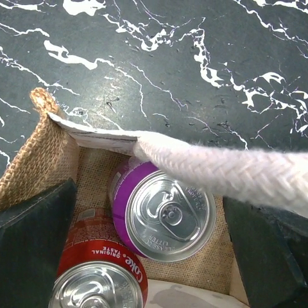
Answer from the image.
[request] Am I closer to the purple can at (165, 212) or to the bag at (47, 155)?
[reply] purple can
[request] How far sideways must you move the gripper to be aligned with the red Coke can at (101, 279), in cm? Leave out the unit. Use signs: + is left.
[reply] 2.5
